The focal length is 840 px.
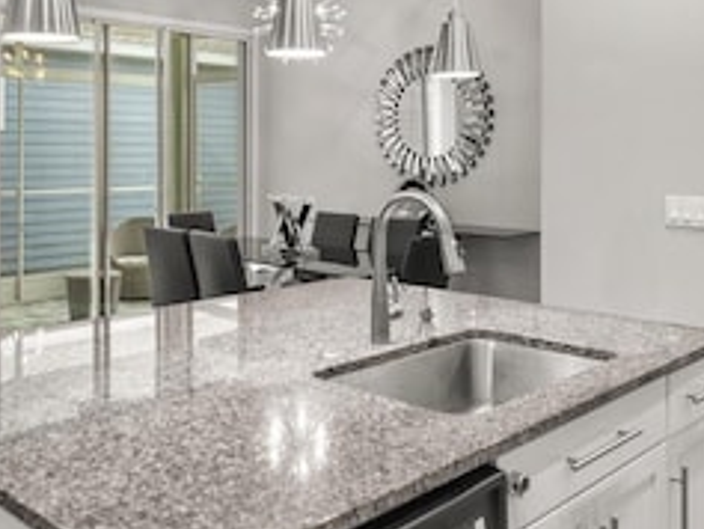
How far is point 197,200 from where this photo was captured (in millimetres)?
6541

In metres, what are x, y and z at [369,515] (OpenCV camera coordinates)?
(0.02, 0.33, 1.20)

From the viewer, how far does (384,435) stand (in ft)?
4.83

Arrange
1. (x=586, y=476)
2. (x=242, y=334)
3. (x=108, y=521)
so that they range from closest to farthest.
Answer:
(x=108, y=521) → (x=586, y=476) → (x=242, y=334)

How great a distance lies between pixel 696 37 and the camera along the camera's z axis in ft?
10.2

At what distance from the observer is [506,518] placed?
1.51 metres

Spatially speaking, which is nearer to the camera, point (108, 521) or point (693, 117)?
point (108, 521)

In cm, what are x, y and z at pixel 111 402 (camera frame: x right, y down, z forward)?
(-46, 26, 160)

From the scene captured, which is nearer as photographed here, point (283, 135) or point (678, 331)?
point (678, 331)

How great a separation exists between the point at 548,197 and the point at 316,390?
2114mm

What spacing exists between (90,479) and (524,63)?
15.4 ft

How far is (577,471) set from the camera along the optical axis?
67.7 inches

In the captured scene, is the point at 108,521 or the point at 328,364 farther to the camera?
the point at 328,364

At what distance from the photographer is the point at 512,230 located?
5382 millimetres

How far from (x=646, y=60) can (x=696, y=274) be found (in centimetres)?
81

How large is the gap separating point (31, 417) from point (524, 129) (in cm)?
447

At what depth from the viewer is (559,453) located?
166 centimetres

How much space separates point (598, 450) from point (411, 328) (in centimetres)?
64

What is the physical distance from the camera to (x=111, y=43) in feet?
19.2

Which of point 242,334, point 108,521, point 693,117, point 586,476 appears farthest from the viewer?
point 693,117

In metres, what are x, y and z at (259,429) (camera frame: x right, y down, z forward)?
(-0.17, 0.28, 1.50)

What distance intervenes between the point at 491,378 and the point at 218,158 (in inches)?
188

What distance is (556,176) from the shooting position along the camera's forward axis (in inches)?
139
